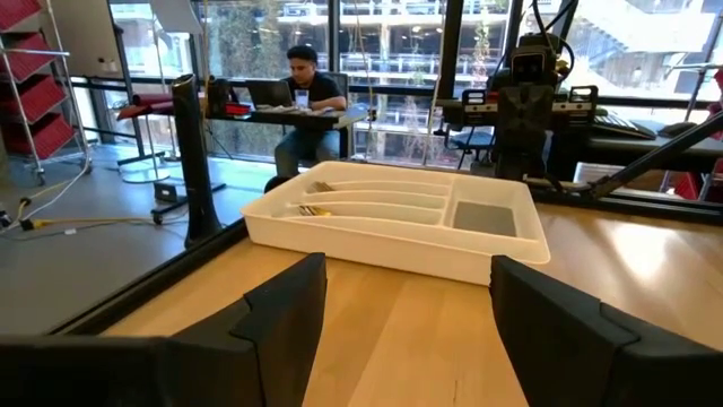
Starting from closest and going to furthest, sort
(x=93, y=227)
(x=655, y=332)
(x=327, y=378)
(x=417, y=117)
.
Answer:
(x=655, y=332)
(x=327, y=378)
(x=93, y=227)
(x=417, y=117)

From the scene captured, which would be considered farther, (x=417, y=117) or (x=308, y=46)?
(x=417, y=117)

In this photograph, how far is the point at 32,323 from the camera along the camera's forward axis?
1.736 m

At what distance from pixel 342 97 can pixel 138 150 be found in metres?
2.488

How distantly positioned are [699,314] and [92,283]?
2.536m

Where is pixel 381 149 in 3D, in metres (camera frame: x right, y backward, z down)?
(0.158, -3.538, -0.558)

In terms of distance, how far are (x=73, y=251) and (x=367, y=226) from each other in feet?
8.850

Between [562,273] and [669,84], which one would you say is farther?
[669,84]

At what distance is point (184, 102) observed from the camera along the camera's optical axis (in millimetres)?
2023

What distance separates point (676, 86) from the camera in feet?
9.135

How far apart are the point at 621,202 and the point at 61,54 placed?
181.52 inches

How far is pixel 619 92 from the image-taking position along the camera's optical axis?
2899 millimetres

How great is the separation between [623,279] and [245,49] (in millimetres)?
3797

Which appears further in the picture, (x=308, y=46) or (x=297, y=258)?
(x=308, y=46)

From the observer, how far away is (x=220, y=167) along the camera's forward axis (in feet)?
12.119

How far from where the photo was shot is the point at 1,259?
7.446ft

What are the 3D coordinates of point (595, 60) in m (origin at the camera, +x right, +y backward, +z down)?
(1.839, -2.882, -1.171)

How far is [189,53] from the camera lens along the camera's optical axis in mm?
3557

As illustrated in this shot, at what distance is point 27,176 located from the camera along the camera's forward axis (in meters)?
3.435

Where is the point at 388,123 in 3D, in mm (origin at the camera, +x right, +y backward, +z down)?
(219, -3461, -792)

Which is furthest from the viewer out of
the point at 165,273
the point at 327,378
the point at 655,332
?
the point at 165,273

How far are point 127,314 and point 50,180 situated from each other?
417.5cm

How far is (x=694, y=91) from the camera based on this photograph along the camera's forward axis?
2.697m
